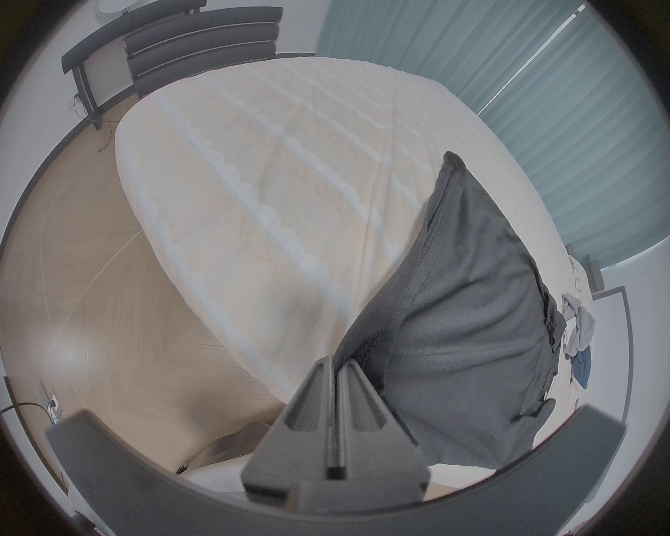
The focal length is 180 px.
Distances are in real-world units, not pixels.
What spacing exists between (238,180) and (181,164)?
0.067 metres

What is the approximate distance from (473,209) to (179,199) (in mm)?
334

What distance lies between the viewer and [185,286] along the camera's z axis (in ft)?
0.375

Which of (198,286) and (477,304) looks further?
(477,304)

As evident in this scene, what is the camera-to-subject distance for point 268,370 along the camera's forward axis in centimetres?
11.4

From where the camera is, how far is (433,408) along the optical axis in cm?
12.1

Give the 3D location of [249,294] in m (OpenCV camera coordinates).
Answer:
(-0.059, 0.019, 0.118)

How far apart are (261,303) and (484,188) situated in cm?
43.4

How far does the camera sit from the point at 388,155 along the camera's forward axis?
0.656 feet

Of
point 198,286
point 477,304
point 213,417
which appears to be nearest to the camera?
point 198,286

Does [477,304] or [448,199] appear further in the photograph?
[448,199]

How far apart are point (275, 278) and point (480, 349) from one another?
20.8 cm

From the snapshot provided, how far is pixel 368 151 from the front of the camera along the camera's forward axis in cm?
19.2

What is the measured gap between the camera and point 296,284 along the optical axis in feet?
0.420

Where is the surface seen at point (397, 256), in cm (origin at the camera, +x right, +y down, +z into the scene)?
(5.8, -1.0, 16.0)

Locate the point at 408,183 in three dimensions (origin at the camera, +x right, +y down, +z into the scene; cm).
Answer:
(8.9, -10.1, 19.6)

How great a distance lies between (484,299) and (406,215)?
130 millimetres

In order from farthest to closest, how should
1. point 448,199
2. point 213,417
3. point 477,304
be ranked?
point 213,417, point 448,199, point 477,304

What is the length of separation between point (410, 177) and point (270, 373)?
25.2 centimetres

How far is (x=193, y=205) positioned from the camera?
12.0cm

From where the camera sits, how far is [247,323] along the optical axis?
114 millimetres

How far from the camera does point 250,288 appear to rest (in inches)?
4.68

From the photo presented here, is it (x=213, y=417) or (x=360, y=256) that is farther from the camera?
(x=213, y=417)
